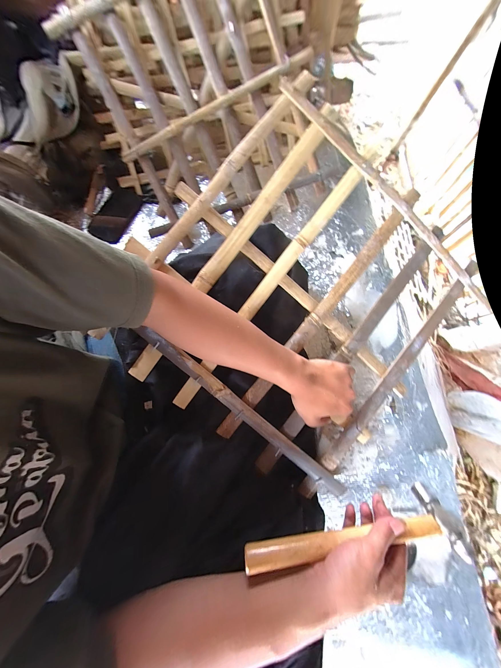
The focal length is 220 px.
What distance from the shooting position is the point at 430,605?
1.327 feet

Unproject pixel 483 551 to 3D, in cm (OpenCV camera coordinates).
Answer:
(85.0, 79.4, 78.9)

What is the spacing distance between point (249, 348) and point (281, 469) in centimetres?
22.8

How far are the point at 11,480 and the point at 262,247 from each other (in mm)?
393

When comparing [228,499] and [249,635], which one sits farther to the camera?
[228,499]

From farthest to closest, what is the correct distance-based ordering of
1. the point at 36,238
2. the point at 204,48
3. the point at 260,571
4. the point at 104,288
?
1. the point at 204,48
2. the point at 260,571
3. the point at 104,288
4. the point at 36,238

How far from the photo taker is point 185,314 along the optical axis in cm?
27.9

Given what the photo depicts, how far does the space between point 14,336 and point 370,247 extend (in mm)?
464

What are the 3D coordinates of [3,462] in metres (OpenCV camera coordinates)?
(-0.200, 0.104, 0.176)

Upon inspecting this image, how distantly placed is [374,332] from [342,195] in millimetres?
319

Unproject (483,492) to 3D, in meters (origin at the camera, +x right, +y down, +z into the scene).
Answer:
(0.932, 0.632, 0.865)

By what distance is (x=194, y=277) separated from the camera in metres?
0.342

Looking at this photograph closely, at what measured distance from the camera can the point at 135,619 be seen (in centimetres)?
23.9

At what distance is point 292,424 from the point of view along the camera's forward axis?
36.7cm

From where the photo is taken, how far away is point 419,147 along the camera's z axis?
50.88 inches

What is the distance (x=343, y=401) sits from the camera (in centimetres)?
33.5

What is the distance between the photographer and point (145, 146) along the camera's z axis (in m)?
0.529

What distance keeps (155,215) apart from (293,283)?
1.562 ft

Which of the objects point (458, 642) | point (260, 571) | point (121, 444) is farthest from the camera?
point (458, 642)

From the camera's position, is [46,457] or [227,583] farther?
[227,583]

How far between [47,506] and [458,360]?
4.371ft

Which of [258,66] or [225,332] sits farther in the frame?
[258,66]

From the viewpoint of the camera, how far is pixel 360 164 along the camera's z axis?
13.42 inches
